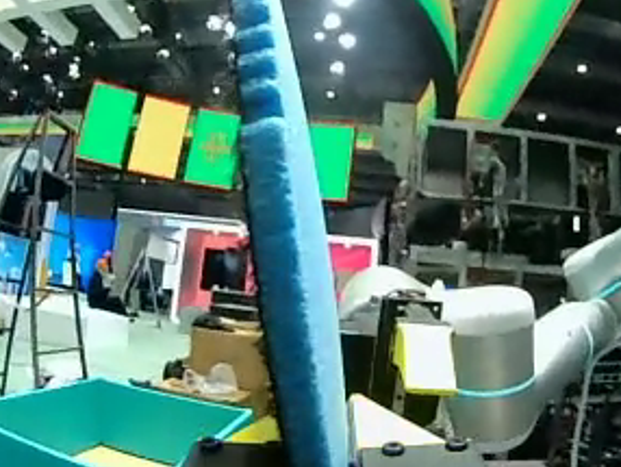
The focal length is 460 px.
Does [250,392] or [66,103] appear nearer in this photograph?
[250,392]

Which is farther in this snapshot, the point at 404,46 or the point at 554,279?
the point at 404,46

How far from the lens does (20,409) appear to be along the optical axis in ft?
1.704

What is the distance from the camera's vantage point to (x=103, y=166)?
6.754 metres

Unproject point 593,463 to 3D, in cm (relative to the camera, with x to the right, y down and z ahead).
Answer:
(162.3, 137.0, 207.0)

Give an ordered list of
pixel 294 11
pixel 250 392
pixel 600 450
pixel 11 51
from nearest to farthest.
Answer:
pixel 600 450, pixel 250 392, pixel 294 11, pixel 11 51

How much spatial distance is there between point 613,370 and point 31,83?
937.3 centimetres

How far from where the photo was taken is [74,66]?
699.7 centimetres

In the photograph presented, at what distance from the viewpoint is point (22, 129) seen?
6659 mm

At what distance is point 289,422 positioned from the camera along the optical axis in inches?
2.54

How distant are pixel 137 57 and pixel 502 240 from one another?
657.2 cm

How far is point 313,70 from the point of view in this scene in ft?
21.256

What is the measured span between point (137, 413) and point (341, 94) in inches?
263.94

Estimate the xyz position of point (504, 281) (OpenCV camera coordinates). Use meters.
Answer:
(1.084, 0.271, 2.408)

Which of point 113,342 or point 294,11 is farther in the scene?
point 294,11

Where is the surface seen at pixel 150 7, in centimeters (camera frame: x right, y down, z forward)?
(-239.1, -324.9, 584.3)

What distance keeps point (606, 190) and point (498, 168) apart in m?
0.729

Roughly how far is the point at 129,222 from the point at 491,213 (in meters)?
5.919

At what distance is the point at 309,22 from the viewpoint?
18.682ft

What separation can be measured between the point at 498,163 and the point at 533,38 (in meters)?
2.877

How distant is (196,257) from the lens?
6.876 meters

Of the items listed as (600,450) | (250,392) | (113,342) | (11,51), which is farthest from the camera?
(11,51)

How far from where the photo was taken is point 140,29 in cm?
615.1
